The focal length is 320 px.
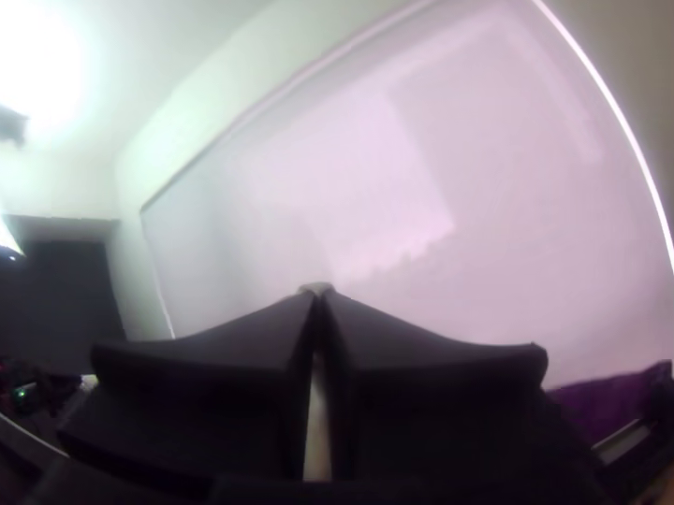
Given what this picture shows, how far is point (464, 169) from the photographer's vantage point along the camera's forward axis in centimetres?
76.9

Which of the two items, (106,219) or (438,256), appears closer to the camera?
(438,256)

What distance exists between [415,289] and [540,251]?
358 mm

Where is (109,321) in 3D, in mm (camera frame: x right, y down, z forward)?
(-1301, 444, 1502)

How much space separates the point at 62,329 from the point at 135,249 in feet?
2.25

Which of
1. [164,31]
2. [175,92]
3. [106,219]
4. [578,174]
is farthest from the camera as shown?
[106,219]

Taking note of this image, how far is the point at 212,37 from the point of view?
3.135ft

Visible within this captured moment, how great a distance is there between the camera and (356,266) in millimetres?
921

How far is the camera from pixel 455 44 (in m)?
0.72

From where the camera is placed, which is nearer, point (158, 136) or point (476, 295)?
point (476, 295)

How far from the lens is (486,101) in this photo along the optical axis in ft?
2.35

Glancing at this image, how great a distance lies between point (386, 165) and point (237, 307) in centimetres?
71.7

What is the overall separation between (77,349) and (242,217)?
131.2 centimetres

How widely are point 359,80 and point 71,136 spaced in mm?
1334

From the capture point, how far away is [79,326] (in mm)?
1338

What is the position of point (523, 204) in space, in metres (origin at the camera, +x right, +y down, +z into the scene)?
(0.480, -0.110, 0.718)

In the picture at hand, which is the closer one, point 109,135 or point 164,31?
point 164,31

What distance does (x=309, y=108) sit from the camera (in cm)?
91.6

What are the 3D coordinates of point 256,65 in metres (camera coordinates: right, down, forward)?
(-0.285, -0.657, 0.975)

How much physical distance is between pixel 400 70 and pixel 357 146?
0.26 m

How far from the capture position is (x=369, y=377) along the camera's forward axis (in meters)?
0.04

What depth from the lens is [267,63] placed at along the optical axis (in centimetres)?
95.5

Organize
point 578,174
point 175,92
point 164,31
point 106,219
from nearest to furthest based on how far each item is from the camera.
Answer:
point 578,174
point 164,31
point 175,92
point 106,219
